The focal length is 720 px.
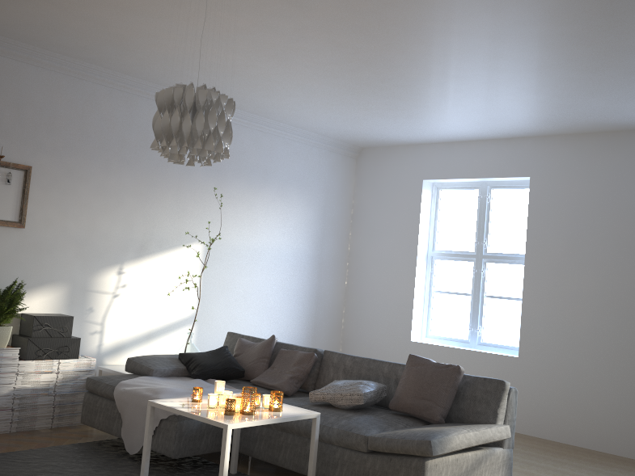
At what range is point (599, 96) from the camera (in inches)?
209

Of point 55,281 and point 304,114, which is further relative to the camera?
point 304,114

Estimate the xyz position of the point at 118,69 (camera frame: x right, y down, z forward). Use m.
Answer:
(-1.59, -1.35, 5.70)

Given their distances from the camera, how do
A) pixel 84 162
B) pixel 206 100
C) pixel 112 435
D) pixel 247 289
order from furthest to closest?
pixel 247 289, pixel 84 162, pixel 112 435, pixel 206 100

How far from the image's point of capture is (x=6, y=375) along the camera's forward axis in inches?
197

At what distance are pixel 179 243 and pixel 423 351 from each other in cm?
279

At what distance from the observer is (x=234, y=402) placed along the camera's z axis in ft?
12.6

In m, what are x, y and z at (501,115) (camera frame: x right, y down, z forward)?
(1.57, -1.05, 6.13)

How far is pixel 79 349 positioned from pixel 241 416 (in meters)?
2.11

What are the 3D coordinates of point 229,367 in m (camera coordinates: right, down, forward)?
(-0.66, 0.97, 5.37)

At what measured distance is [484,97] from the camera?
561 cm

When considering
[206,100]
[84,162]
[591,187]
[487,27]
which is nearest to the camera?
[206,100]

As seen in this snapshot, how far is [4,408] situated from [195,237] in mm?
2226

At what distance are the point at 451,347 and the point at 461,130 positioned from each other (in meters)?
2.16

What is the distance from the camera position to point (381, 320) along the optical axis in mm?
7840

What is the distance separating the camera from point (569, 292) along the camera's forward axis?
21.4 ft

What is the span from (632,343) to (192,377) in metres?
3.68

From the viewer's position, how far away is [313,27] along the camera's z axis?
4334 mm

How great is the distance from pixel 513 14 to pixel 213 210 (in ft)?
11.8

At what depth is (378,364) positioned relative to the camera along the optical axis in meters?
5.06

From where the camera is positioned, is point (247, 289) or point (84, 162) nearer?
point (84, 162)

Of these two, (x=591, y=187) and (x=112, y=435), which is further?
(x=591, y=187)

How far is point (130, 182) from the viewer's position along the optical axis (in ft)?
19.7
